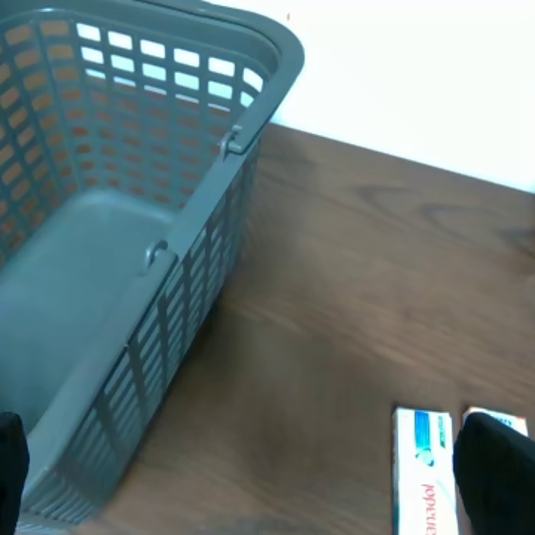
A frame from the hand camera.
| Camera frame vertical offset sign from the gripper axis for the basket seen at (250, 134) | Up |
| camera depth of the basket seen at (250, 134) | 30.8 centimetres |
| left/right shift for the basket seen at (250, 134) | Right 0.8 centimetres |
